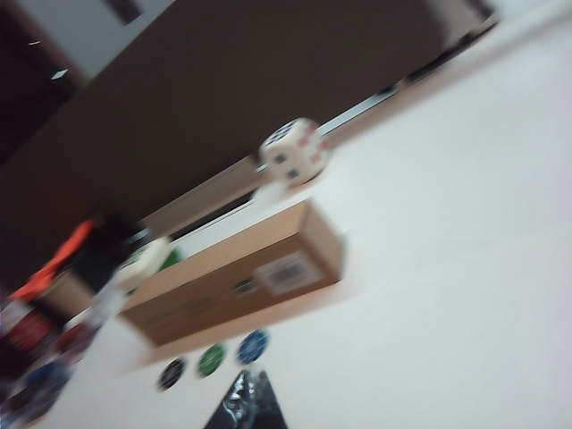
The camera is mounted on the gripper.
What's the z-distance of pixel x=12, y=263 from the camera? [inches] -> Estimated at 47.3 in.
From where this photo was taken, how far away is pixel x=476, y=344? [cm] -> 25.3 cm from the camera.
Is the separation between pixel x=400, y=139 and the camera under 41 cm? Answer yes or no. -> No
